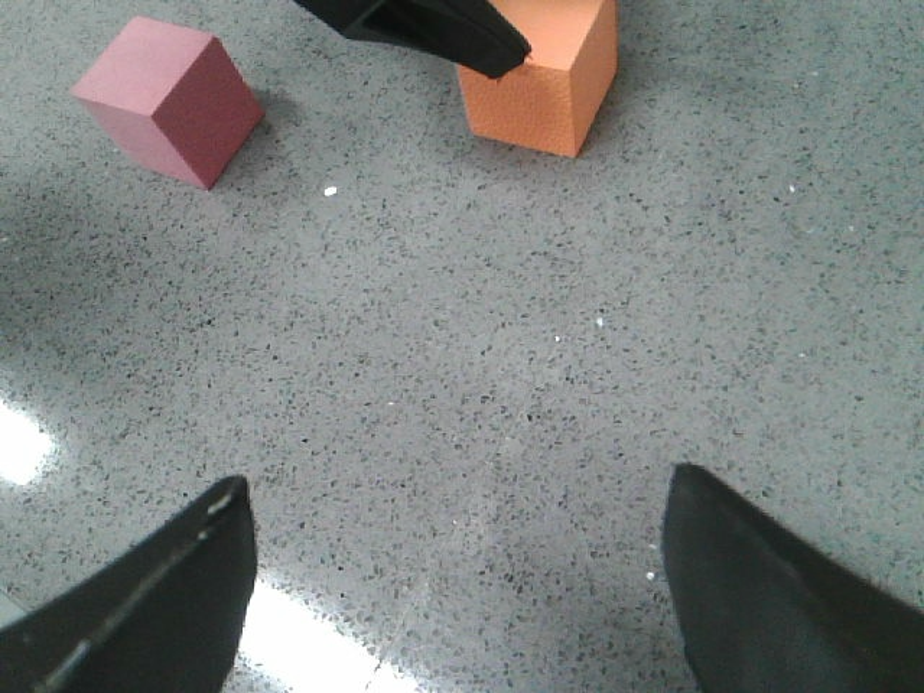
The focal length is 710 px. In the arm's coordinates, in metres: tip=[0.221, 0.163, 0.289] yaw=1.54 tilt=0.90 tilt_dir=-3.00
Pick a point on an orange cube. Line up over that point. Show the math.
Orange cube: pixel (540, 107)
Spot straight below the gripper: (576, 646)
Gap right in the image ≈ 0.010 m, after correcting for the viewing angle (in raw pixels, the point is left of the landing spot)
Gap up in the image ≈ 0.234 m
Image right, in the arm's axes = (cos(yaw), sin(yaw)) = (cos(1.54), sin(1.54)) = (0.031, 1.000)
Image up, in the arm's axes = (-sin(yaw), cos(yaw)) = (-1.000, 0.031)
Move = gap right * image right + gap up * image up = 0.010 * (0.031, 1.000) + 0.234 * (-1.000, 0.031) = (-0.234, 0.017) m
Target = tip + move = (0.221, 0.163) + (-0.234, 0.017) = (-0.013, 0.180) m
Distance to move = sqrt((-0.234)^2 + 0.017^2) = 0.235 m
Lined up already (within 0.02 m)? 0.235 >= 0.02, so no
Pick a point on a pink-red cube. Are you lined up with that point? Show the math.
Pink-red cube: pixel (165, 90)
Spot straight below the gripper: (576, 646)
Gap right in the image ≈ -0.174 m
Gap up in the image ≈ 0.256 m
Image right, in the arm's axes = (cos(yaw), sin(yaw)) = (cos(1.54), sin(1.54)) = (0.031, 1.000)
Image up, in the arm's axes = (-sin(yaw), cos(yaw)) = (-1.000, 0.031)
Move = gap right * image right + gap up * image up = -0.174 * (0.031, 1.000) + 0.256 * (-1.000, 0.031) = (-0.261, -0.166) m
Target = tip + move = (0.221, 0.163) + (-0.261, -0.166) = (-0.040, -0.003) m
Distance to move = sqrt((-0.261)^2 + (-0.166)^2) = 0.309 m
Lined up (within 0.02 m)? 0.309 >= 0.02, so no
